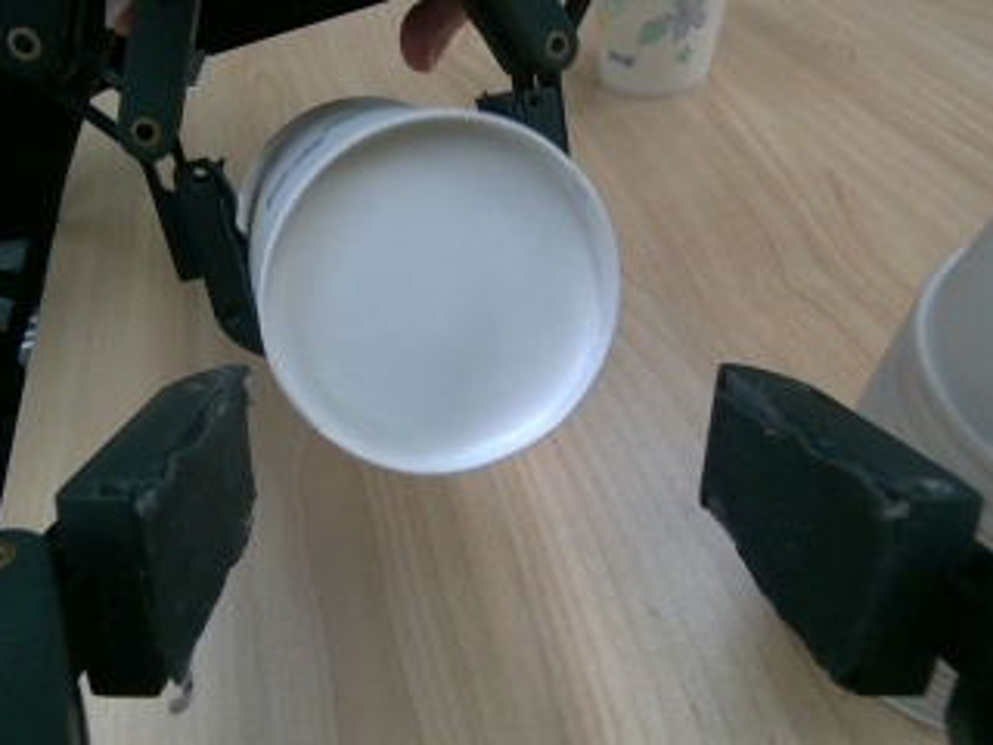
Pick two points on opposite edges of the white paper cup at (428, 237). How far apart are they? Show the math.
Real size ≈ 5.5 cm
Opposite edges: (428, 110), (428, 473)
Apparent size = 473 - 110 = 363 px
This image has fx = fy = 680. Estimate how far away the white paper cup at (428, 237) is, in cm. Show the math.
Depth = focal length × real size / apparent size = 680 × 5.5 / 363 = 10.3 cm
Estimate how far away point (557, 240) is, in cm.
10.2
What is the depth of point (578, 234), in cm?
10.2
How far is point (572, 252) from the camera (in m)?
0.103
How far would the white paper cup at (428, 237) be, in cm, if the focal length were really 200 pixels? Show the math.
Depth = focal length × real size / apparent size = 200 × 5.5 / 363 = 3.0 cm
